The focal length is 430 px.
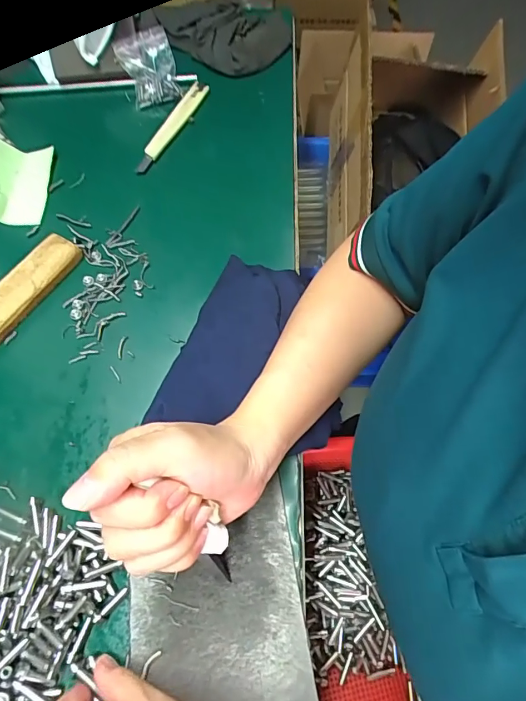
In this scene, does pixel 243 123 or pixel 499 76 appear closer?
pixel 243 123

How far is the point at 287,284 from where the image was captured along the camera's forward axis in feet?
1.227

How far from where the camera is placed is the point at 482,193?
0.211 metres

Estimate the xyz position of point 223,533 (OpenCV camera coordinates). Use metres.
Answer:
(-0.023, 0.108, 0.251)

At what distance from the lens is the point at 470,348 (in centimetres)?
19.8

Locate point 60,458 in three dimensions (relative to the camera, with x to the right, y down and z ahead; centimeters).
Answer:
(-15.4, 8.2, 32.6)

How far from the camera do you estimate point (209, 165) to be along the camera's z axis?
1.580 feet

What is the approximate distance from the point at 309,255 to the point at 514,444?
621 mm

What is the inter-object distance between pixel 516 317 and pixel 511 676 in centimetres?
14.0

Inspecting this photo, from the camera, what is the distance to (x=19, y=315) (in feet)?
1.202

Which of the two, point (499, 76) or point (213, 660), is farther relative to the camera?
point (499, 76)

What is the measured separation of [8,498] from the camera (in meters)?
0.312

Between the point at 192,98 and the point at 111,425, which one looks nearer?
the point at 111,425

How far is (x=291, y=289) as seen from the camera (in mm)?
367

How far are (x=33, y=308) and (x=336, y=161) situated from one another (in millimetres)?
556

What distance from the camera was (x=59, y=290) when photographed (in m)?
0.388

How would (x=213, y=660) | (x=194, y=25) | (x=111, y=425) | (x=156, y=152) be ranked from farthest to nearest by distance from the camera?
(x=194, y=25), (x=156, y=152), (x=111, y=425), (x=213, y=660)

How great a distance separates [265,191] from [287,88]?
0.161 metres

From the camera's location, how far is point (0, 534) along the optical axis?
300mm

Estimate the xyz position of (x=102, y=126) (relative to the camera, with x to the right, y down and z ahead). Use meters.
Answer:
(-0.201, -0.282, 0.538)

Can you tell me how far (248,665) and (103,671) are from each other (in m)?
0.088

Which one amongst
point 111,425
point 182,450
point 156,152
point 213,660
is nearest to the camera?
point 182,450

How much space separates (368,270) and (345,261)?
2.0cm
